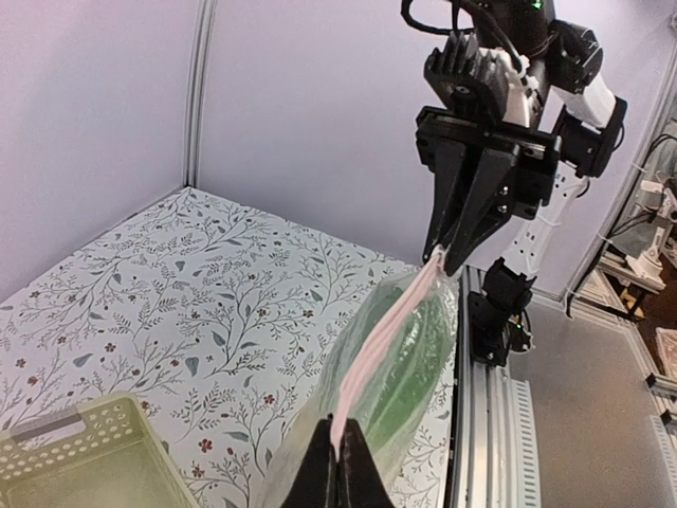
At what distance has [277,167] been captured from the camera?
834 millimetres

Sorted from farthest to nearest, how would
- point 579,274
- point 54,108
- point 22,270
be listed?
1. point 579,274
2. point 22,270
3. point 54,108

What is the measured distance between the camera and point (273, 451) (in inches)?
14.55

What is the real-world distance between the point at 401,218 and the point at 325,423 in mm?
741

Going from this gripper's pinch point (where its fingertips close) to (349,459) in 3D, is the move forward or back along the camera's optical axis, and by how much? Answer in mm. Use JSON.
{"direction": "back", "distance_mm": 23}

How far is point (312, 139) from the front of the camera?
777mm

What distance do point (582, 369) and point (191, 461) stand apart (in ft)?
2.304

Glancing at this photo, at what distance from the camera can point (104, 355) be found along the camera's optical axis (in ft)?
1.351

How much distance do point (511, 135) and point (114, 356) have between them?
514 mm

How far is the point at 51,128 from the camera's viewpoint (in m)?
0.440

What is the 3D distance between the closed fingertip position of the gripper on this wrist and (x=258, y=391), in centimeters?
38.2

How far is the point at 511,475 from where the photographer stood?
37.8 centimetres

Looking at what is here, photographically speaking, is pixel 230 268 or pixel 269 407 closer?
pixel 269 407

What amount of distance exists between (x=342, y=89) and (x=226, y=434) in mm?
661

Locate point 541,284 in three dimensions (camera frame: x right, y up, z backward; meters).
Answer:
(0.503, -0.085, -0.784)

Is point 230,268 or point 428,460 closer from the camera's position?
point 428,460

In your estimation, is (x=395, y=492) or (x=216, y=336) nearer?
(x=395, y=492)

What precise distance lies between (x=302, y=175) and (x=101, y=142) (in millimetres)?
450

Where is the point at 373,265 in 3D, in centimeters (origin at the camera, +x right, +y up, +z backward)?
(7.9, -3.3, -74.5)

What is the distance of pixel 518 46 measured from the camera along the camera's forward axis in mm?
201

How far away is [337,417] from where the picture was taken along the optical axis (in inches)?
3.34

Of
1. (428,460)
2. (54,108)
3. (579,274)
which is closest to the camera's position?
(428,460)

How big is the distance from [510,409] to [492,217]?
1.331 ft

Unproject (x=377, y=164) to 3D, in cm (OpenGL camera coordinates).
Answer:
(9.0, 18.3, -76.2)

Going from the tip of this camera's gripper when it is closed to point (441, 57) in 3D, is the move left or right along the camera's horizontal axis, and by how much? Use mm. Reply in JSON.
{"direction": "right", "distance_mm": 50}

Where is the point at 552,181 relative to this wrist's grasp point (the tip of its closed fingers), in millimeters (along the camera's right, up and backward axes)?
(143, 97, -113)

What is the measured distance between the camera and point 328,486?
0.206 ft
